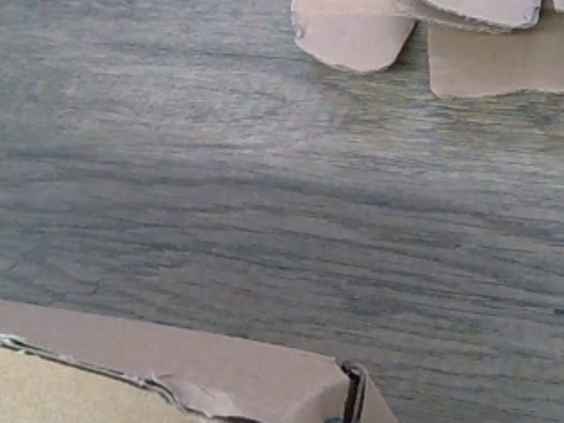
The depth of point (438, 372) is 22.9 centimetres.
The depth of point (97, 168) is 31.6 centimetres.
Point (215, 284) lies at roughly 27.0 centimetres from the camera.
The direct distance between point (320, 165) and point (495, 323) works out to 9.4 centimetres.
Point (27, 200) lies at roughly 32.0 centimetres from the camera.
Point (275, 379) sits 10.4 centimetres from the camera.
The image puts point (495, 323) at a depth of 23.1 centimetres.
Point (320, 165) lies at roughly 28.1 centimetres from the camera.
